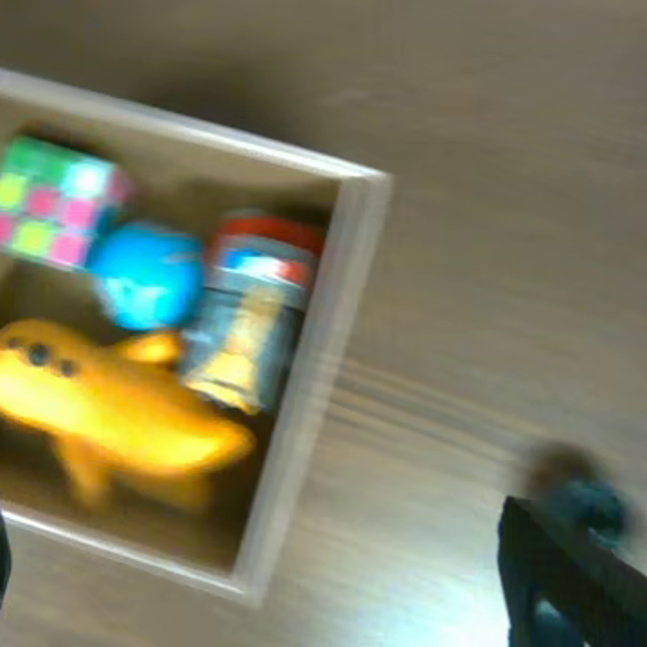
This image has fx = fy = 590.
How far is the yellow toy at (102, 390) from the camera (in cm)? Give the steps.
Actual size ≈ 13.2 cm
Edge pixels: (37, 320), (207, 503)
Size in the image = √((207 - 37)² + (503 - 320)²) = 250 px
Depth = focal length · actual size / size in the image = 590 · 13.2 / 250 = 31.2 cm
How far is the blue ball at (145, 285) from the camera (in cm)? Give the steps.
Actual size ≈ 5.4 cm
Edge pixels: (145, 223), (145, 329)
Size in the image = 329 - 223 = 106 px
Depth = focal length · actual size / size in the image = 590 · 5.4 / 106 = 30.1 cm
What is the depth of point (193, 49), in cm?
35.4
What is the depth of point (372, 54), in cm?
34.5
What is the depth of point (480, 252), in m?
0.34
